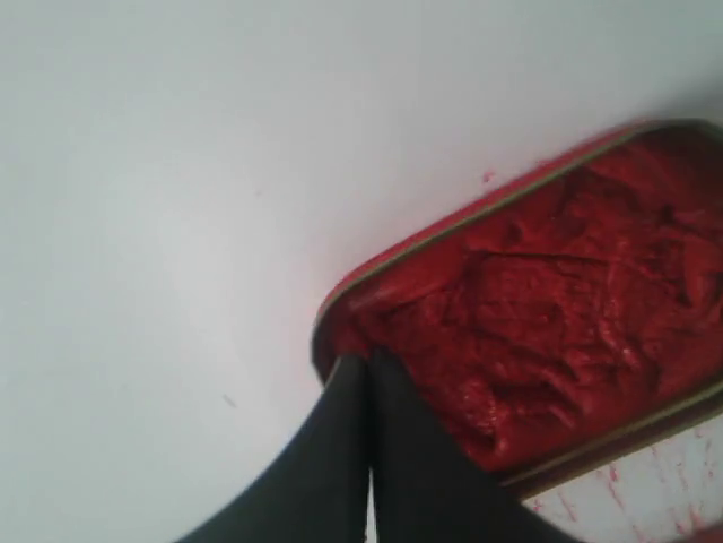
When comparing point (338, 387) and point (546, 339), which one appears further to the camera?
point (546, 339)

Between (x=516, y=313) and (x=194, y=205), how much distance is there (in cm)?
10.5

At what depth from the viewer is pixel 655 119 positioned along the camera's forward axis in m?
0.162

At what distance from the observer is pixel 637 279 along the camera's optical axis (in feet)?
0.545

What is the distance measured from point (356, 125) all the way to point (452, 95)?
1.16 inches

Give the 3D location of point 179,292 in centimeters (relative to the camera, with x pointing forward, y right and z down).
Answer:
(18.4, -6.0, 1.5)

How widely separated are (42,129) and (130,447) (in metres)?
0.110

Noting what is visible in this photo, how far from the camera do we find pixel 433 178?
0.555 ft

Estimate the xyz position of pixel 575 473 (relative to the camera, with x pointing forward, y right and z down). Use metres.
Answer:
(0.180, 0.069, 0.073)

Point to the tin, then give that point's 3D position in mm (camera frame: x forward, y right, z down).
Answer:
(542, 307), at (168, 55, 18)

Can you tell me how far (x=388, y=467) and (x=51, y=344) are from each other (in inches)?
6.19

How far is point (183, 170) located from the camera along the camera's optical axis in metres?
0.174

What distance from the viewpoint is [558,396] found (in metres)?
0.173

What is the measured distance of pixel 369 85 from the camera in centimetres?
16.5

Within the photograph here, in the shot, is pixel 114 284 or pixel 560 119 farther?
pixel 114 284

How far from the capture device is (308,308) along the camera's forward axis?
0.182m

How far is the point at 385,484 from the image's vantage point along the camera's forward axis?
7.3cm
